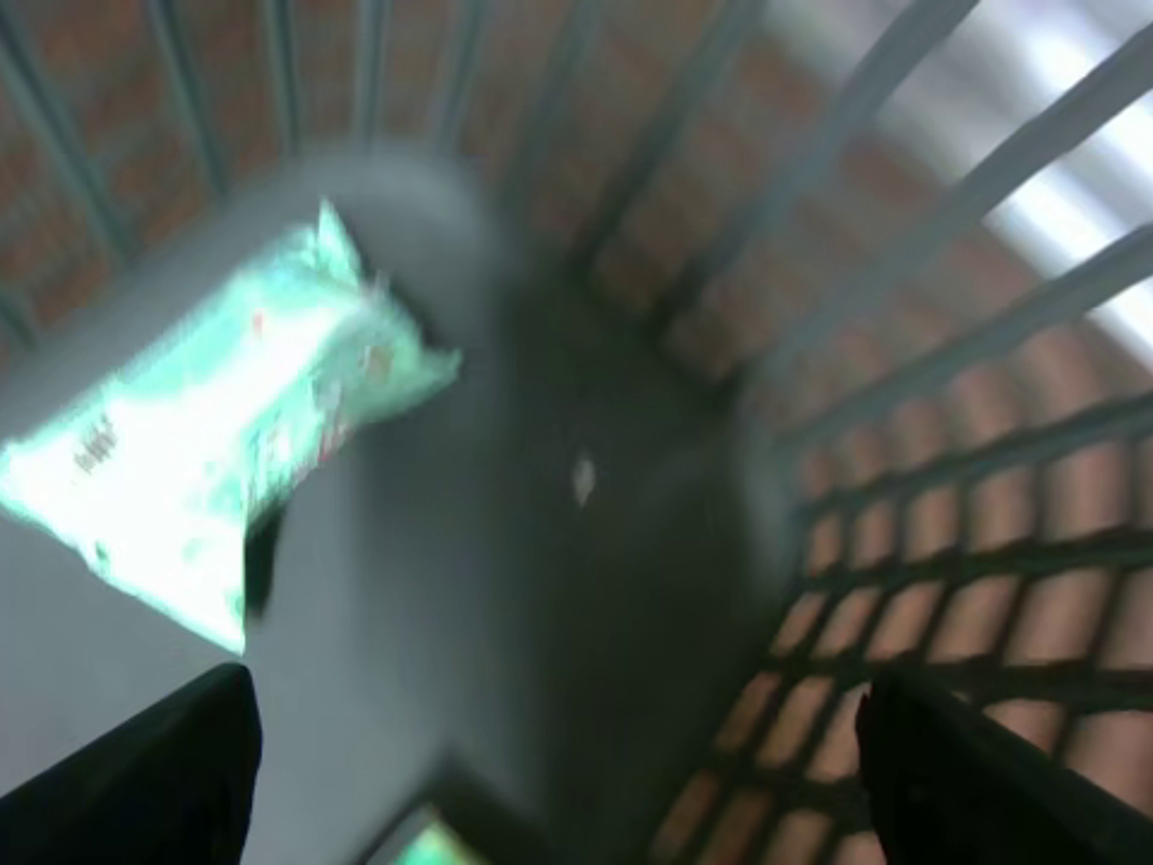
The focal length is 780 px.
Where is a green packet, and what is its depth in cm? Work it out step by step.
Pixel: (294, 361)
Edge pixels: (99, 575), (352, 249)
Size in the image = sqrt((352 - 99)**2 + (575 - 249)**2) = 413 px
Actual size ~ 12.6 cm
Depth = focal length * actual size / size in the image = 780 * 12.6 / 413 = 23.8 cm
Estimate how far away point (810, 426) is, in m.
0.26
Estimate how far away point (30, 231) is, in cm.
19.4
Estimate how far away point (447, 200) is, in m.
0.28
